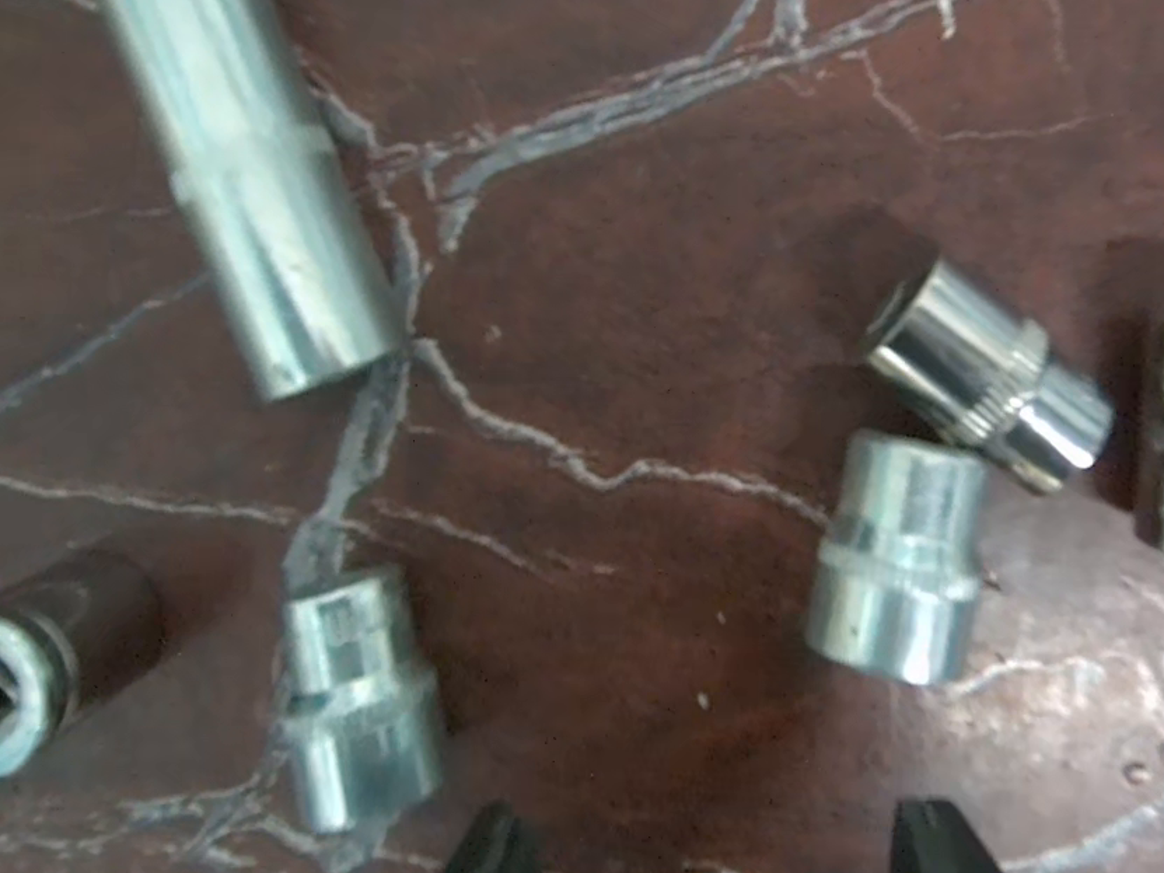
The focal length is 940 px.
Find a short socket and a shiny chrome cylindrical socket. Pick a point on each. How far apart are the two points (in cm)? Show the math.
Short socket: at (897, 552), depth ≈ 10.1 cm
Shiny chrome cylindrical socket: at (261, 191), depth ≈ 9.9 cm
Offset in the image plane ≈ 7.6 cm
Depth offset = 10.1 - 9.9 = 0.2 cm
Straight-line distance = √(offset in the image plane² + depth offset²) = √(7.6² + 0.2²) = 7.6 cm
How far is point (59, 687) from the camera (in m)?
0.098
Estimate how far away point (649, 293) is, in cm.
11.4
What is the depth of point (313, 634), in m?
0.103
